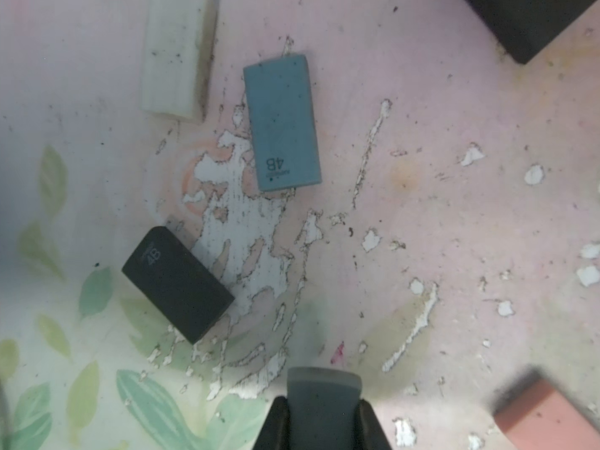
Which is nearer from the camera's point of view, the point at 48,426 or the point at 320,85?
the point at 320,85

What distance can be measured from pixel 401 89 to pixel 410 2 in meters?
0.029

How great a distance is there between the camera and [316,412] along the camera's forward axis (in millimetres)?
82

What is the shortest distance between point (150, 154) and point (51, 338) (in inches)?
3.96

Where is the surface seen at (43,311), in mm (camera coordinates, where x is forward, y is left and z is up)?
(145, 125, -40)

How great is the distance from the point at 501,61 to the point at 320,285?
103mm

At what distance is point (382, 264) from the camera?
111mm

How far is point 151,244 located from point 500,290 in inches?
5.49

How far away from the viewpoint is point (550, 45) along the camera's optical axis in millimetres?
95

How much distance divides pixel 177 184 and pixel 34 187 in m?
0.073

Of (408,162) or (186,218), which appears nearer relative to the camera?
(408,162)

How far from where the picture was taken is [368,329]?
0.114m

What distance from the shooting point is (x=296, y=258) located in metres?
0.118

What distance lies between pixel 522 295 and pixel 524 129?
0.057 m

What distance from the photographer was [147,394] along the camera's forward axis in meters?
0.136

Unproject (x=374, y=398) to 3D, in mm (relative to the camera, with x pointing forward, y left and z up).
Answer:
(115, -31, -68)

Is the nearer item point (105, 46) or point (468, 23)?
point (468, 23)

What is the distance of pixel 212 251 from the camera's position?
0.126 meters

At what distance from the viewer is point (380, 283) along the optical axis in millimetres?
112

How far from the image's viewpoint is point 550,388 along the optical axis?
0.315 feet

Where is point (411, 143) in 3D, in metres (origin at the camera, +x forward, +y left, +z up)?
(0.107, -0.043, 0.029)
